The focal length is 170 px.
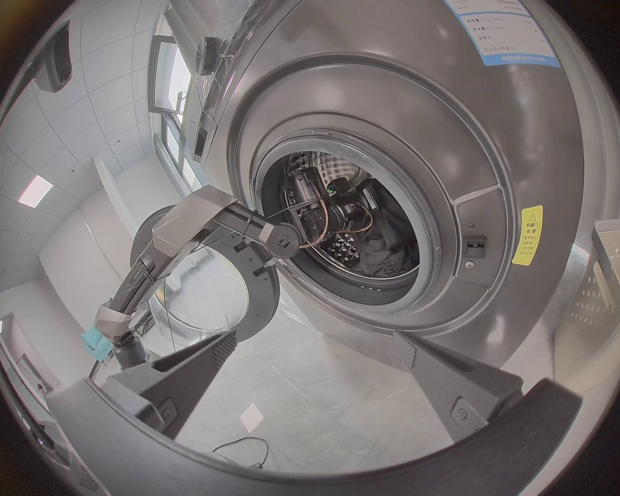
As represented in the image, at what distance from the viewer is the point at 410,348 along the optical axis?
7.3 centimetres

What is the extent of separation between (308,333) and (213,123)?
2.523 ft

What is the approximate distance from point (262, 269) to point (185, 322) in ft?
1.080

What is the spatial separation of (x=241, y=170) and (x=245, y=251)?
17.8cm

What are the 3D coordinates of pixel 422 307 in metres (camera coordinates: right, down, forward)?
(0.154, 0.083, 0.199)

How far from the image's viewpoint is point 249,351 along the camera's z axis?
0.733 metres

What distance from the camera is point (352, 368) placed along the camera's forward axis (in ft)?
1.548

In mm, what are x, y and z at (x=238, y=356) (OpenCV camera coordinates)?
(-373, 563, 725)

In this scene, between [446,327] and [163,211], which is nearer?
[446,327]

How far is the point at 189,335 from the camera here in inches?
17.25

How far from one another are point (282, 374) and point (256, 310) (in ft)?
1.149

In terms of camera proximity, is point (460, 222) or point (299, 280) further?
point (299, 280)

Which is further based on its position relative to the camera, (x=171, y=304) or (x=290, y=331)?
(x=290, y=331)

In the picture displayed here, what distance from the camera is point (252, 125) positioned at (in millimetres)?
187

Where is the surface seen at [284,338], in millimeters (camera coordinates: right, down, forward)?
(-124, 426, 721)

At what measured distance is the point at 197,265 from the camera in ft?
1.196

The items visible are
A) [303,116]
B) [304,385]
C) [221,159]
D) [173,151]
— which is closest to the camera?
[303,116]

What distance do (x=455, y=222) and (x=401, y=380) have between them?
0.498 m

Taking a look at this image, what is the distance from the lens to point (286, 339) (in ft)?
2.324

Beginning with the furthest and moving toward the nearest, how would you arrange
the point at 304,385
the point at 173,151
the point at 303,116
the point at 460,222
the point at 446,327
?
the point at 173,151 > the point at 304,385 > the point at 446,327 > the point at 303,116 > the point at 460,222

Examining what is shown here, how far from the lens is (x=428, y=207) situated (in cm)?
12.3

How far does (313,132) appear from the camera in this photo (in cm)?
14.5
